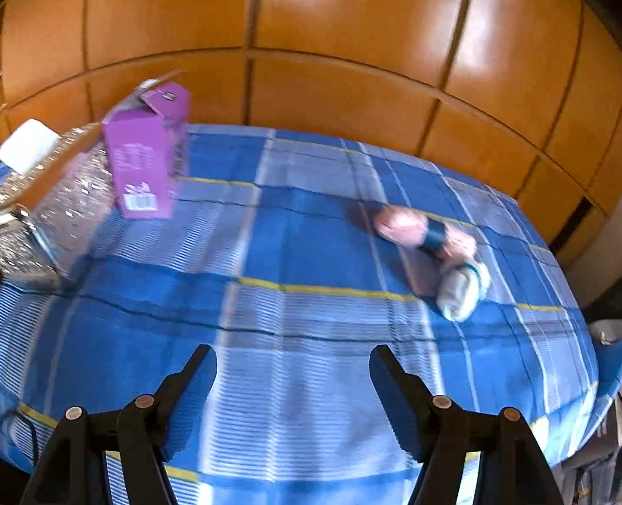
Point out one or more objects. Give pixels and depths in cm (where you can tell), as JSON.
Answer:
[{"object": "blue band", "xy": [427, 238]}, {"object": "purple carton", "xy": [143, 161], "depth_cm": 19.9}]

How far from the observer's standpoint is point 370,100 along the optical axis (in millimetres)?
465

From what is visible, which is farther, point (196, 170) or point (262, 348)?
point (196, 170)

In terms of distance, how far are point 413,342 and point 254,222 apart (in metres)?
0.194

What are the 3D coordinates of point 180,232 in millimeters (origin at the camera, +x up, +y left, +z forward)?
(22, 129, 241)

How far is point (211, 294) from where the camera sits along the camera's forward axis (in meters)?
0.200

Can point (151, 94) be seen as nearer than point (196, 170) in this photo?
Yes

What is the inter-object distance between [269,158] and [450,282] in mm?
299

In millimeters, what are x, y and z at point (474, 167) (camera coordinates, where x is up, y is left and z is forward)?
(224, -418, 560)

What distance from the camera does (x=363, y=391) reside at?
0.168 metres

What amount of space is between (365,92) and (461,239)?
356 millimetres

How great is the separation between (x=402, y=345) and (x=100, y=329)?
245 mm

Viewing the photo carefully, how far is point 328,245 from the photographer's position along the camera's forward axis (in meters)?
0.271

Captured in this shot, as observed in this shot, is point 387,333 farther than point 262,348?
Yes

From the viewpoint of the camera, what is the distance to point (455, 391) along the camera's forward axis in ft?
0.580

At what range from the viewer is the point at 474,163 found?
55.3 cm

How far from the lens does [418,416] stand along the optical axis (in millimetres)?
64

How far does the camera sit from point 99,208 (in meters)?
0.193
